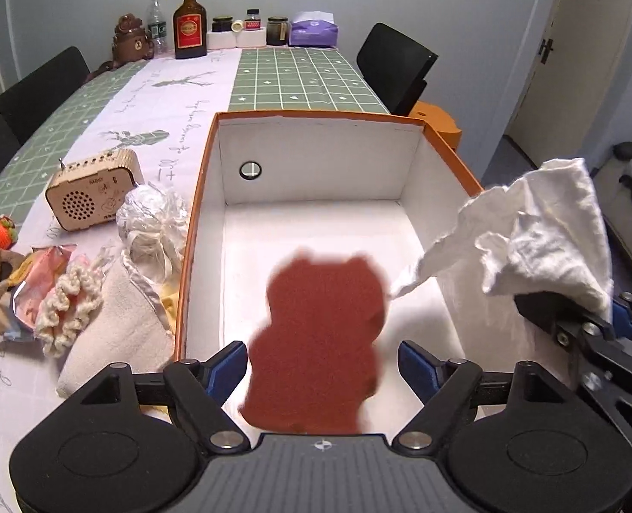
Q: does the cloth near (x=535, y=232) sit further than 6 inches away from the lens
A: No
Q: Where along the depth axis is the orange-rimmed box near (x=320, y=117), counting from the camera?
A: 11.3 inches
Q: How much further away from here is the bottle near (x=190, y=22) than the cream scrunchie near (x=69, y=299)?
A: 18.6 inches
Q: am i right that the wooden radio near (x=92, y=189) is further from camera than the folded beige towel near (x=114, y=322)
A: Yes
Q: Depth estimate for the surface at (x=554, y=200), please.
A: 3.7 inches
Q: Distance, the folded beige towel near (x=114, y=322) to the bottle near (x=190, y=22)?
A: 34.2 inches
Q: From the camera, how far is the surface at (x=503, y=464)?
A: 1.7 inches
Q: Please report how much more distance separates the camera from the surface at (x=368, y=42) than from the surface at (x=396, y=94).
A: 6.7 inches
